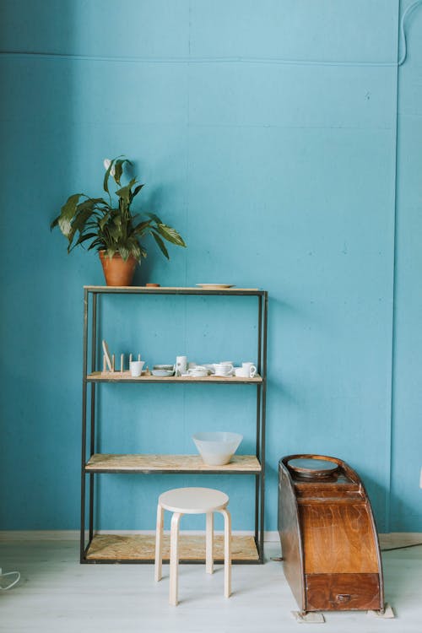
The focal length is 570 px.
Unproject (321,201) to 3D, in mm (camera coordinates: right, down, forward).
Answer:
(669, -695, 3410)

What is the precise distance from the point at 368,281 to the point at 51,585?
7.89ft

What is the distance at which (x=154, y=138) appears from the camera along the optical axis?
3.39m

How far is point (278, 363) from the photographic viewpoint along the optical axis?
341 cm

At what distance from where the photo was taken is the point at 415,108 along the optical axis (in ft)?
11.3

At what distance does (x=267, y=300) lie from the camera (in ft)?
11.1

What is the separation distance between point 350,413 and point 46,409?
183 centimetres

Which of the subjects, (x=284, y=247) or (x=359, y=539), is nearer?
(x=359, y=539)

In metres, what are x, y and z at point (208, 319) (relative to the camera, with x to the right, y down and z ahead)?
(-0.02, 0.02, 3.40)

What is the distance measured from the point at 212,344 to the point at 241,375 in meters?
0.34

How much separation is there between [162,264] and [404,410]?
67.8 inches

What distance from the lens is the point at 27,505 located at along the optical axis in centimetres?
338

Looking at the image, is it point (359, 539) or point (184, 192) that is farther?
point (184, 192)

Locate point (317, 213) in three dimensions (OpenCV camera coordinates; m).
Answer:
(0.64, -0.62, 3.41)

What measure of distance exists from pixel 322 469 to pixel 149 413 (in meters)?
1.09

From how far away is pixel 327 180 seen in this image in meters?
3.41

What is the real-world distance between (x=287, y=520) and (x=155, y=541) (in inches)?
30.0

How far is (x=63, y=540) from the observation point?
3.37m

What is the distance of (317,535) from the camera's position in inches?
102

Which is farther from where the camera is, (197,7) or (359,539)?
(197,7)

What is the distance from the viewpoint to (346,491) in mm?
2779
